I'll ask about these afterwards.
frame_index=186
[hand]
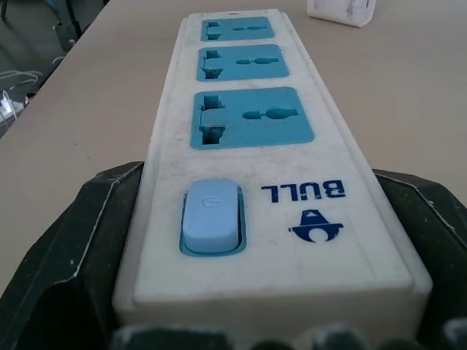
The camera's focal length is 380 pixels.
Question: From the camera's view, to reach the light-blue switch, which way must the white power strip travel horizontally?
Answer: left

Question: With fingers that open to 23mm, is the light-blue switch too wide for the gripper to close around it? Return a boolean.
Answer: false

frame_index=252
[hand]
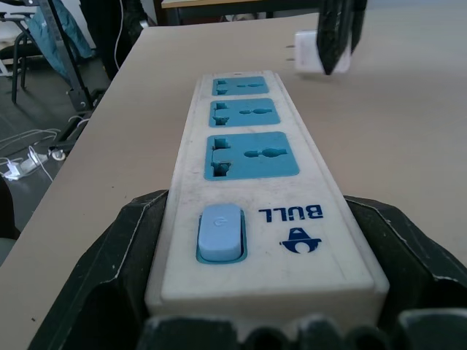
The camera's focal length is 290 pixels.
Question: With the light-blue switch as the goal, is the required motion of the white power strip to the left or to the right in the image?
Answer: left

